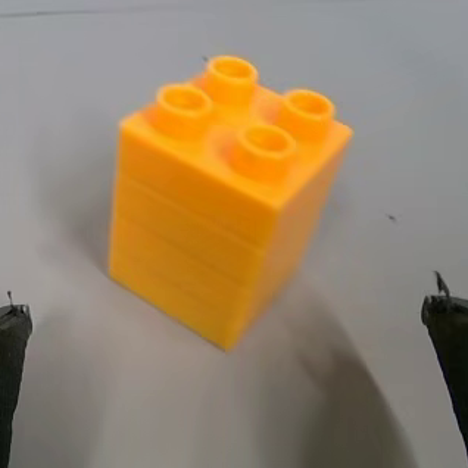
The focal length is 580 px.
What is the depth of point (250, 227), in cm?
9.4
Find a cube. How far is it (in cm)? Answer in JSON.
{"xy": [225, 215], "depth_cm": 9.6}
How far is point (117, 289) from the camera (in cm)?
12.2
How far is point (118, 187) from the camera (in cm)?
10.6
